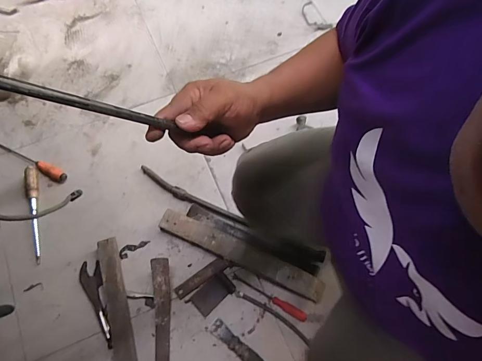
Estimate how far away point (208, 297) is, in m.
0.851
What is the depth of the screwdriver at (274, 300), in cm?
84.6
